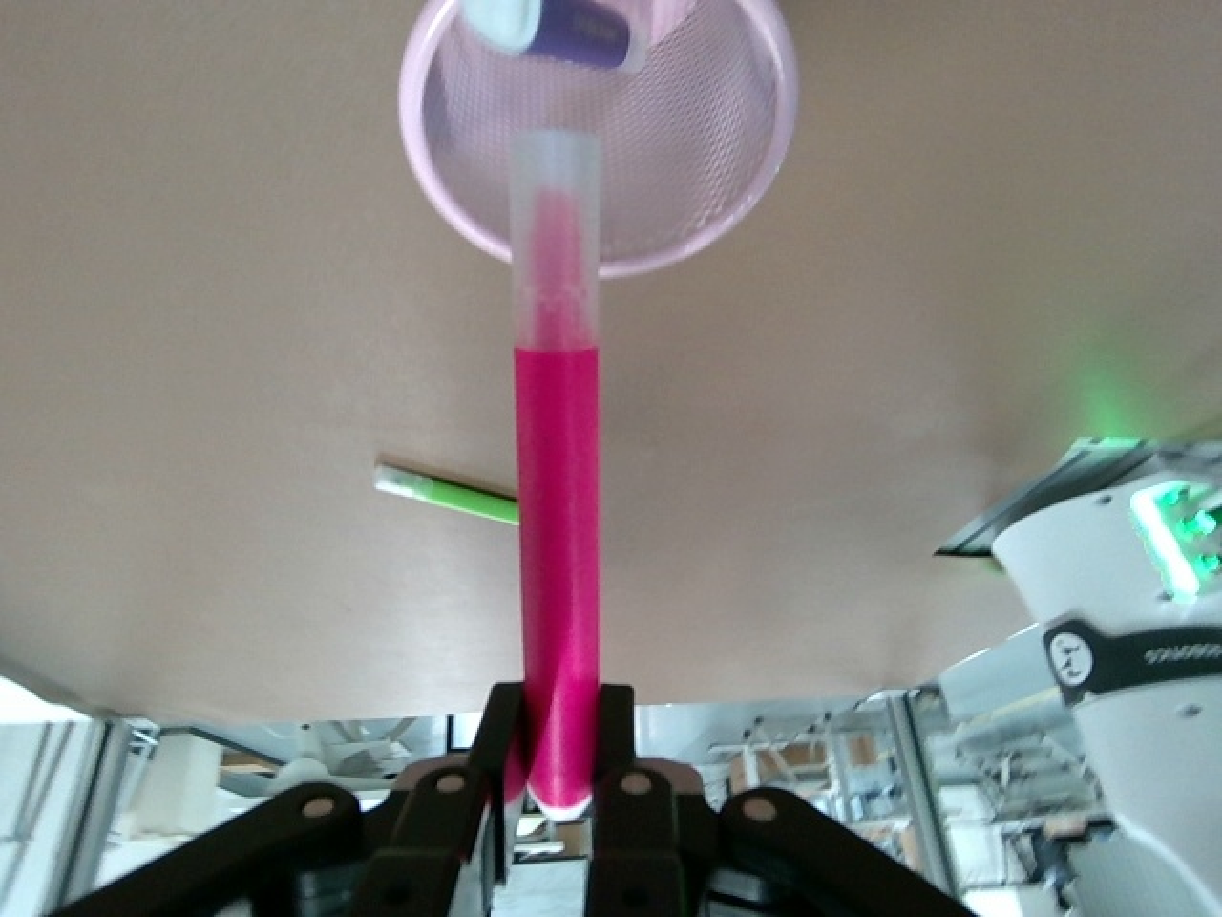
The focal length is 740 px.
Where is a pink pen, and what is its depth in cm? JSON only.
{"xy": [554, 191], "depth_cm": 11.6}
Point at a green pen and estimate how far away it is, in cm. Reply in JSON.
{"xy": [401, 482], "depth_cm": 46.8}
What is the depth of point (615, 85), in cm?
19.2
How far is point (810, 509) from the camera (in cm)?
55.2
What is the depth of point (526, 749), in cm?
14.7
